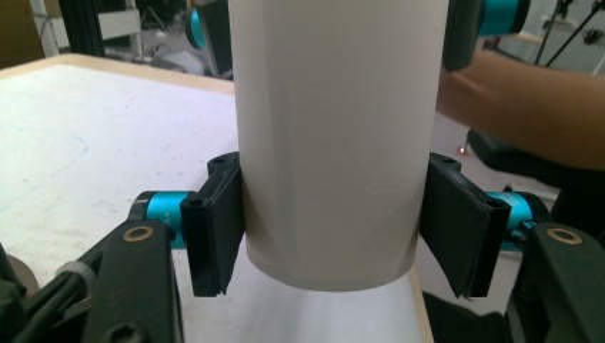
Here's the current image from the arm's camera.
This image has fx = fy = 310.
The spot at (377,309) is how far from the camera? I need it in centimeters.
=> 20.2 cm
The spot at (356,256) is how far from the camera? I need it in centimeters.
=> 8.6 cm
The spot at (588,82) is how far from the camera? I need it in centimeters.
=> 26.8 cm
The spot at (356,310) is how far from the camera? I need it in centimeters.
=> 19.9 cm
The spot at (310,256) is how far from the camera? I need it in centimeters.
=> 8.7 cm
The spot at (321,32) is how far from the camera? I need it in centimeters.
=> 6.9 cm
